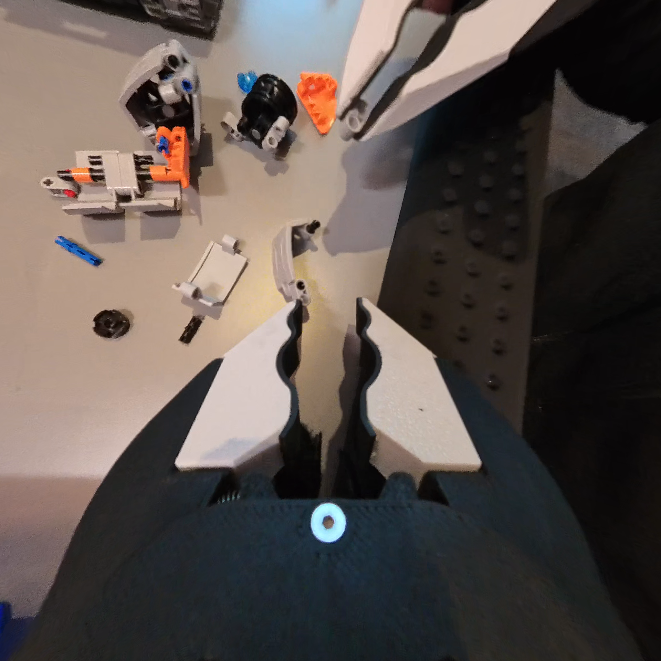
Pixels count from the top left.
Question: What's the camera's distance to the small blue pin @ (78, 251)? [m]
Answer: 0.155 metres

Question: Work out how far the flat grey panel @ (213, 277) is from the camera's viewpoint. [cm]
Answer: 16.6 centimetres

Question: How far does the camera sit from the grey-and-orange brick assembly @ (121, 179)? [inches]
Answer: 6.3 inches

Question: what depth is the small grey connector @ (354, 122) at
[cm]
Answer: 11.8 centimetres

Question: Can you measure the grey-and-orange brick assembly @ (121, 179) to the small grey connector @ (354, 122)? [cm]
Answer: 13.6 centimetres

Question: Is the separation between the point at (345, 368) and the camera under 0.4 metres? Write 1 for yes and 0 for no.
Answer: 1

